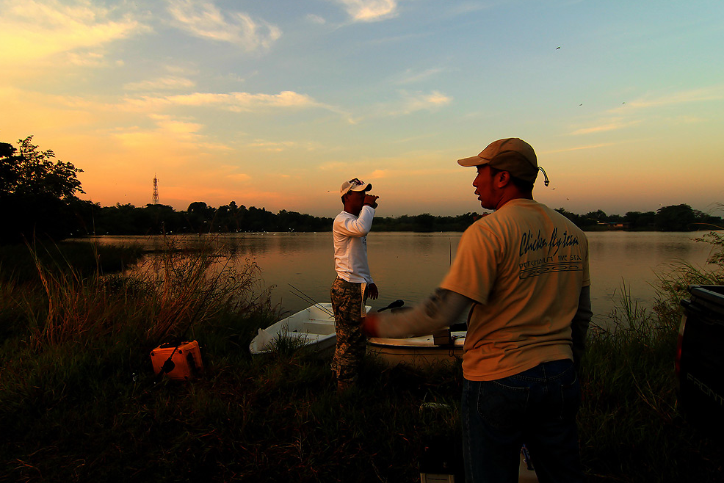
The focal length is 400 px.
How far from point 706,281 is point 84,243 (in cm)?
2997

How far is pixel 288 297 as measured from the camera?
14.6 meters

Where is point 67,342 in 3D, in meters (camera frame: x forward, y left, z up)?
(4.69, 3.43, -1.18)

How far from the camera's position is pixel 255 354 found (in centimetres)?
509

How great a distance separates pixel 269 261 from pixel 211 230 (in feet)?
66.7

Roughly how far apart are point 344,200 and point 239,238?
3.23 meters

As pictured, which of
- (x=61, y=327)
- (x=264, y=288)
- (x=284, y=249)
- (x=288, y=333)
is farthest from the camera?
(x=284, y=249)

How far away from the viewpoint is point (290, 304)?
13509 mm

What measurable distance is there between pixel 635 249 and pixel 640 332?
32216 millimetres

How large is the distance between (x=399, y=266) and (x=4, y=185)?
26767mm

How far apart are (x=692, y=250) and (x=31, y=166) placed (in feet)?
170

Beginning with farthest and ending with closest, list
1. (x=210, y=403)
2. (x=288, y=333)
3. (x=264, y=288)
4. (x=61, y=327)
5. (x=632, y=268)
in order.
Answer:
(x=632, y=268) > (x=264, y=288) > (x=288, y=333) > (x=61, y=327) > (x=210, y=403)

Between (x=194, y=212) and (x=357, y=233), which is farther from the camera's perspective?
(x=194, y=212)

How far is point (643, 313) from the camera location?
705cm

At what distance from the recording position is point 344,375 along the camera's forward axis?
407 cm

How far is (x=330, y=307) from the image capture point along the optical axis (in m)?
8.74

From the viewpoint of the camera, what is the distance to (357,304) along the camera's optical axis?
4114 millimetres

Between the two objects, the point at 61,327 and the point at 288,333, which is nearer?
the point at 61,327

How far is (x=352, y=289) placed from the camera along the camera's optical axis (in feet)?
13.5

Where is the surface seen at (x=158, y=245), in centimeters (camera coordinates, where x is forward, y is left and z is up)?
(644, 326, -7)

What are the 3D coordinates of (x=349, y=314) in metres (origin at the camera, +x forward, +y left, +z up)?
(4.12, 0.13, -0.75)

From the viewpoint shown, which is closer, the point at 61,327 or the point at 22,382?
the point at 22,382

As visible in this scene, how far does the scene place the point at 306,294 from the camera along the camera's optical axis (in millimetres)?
14993
